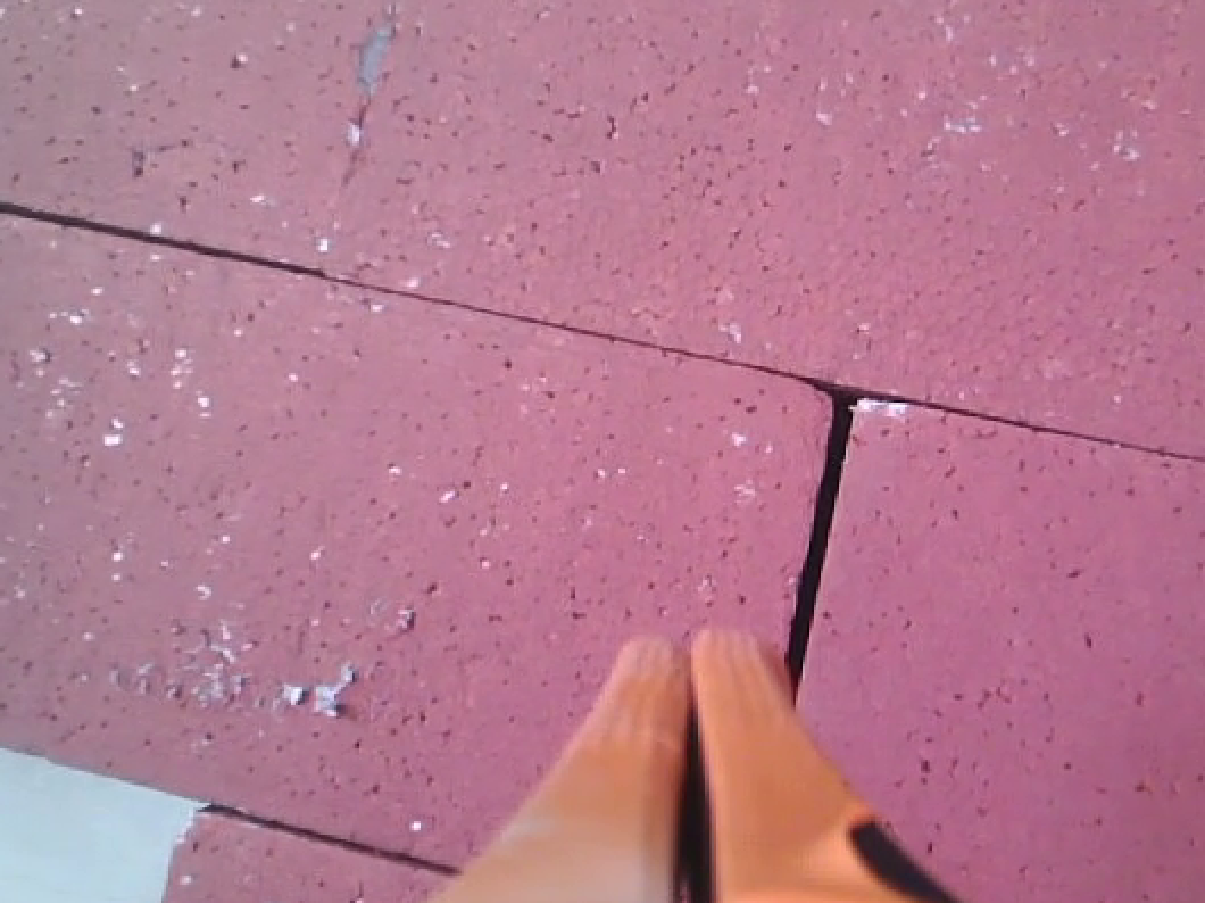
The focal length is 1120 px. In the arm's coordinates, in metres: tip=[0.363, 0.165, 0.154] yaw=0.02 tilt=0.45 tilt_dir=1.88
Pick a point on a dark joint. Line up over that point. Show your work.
Dark joint: at (819, 515)
Going straight down, the gripper lands at: (764, 610)
Gap right in the picture ≈ 0.011 m
Gap up in the picture ≈ 0.022 m
Picture right, in the arm's axes = (cos(yaw), sin(yaw)) = (cos(0.02), sin(0.02)) = (1.000, 0.020)
Picture up, in the arm's axes = (-sin(yaw), cos(yaw)) = (-0.020, 1.000)
Move = gap right × picture right + gap up × picture up = 0.011 × (1.000, 0.020) + 0.022 × (-0.020, 1.000) = (0.011, 0.022) m
Goal = tip + move = (0.363, 0.165) + (0.011, 0.022) = (0.374, 0.187) m
Length of the move = √(0.011² + 0.022²) = 0.025 m
Lined up before moving (within 0.02 m)? 0.025 ≥ 0.02, so no
